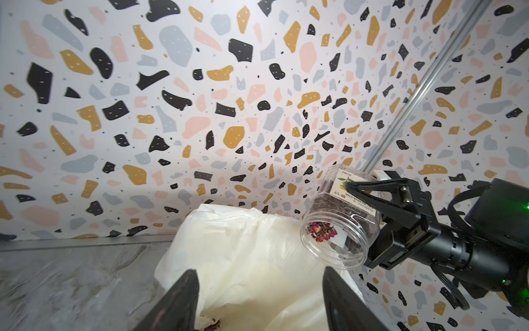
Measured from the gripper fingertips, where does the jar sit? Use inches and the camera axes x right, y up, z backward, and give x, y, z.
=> (4.1, -0.7, -5.0)
